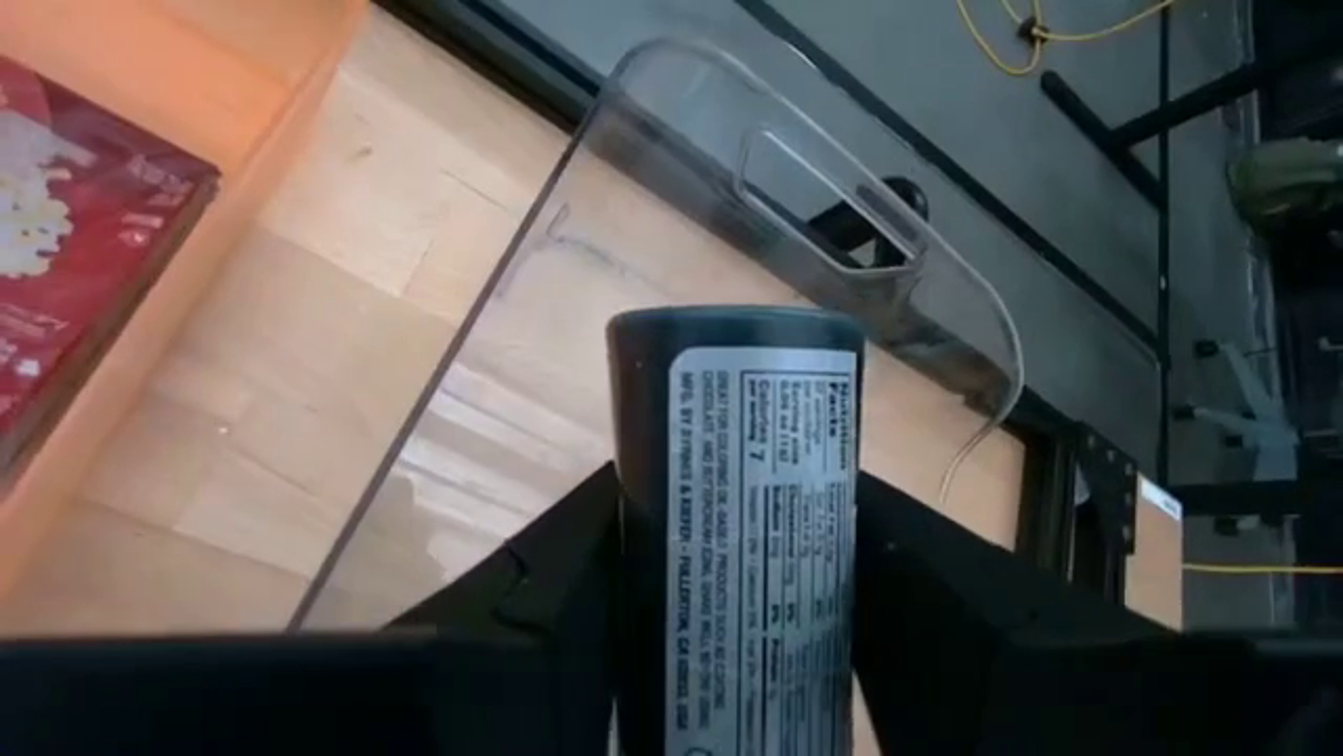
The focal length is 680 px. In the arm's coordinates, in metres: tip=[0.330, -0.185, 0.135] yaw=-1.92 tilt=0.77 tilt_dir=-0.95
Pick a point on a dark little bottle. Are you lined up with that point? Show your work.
Dark little bottle: pixel (735, 486)
Going straight down, the gripper lands at: (492, 523)
Gap right in the picture ≈ -0.018 m, after correcting for the viewing angle (in raw pixels, the point is right of the landing spot)
Gap up in the picture ≈ -0.002 m
Picture right, in the arm's axes = (cos(yaw), sin(yaw)) = (cos(-1.92), sin(-1.92)) = (-0.342, -0.940)
Picture up, in the arm's axes = (-sin(yaw), cos(yaw)) = (0.940, -0.342)
Move = gap right × picture right + gap up × picture up = -0.018 × (-0.342, -0.940) + (-0.002) × (0.940, -0.342) = (0.004, 0.018) m
Goal = tip + move = (0.330, -0.185) + (0.004, 0.018) = (0.334, -0.167) m
Distance to move = √(0.004² + 0.018²) = 0.018 m
Lined up (within 0.02 m)? 0.018 < 0.02, so yes
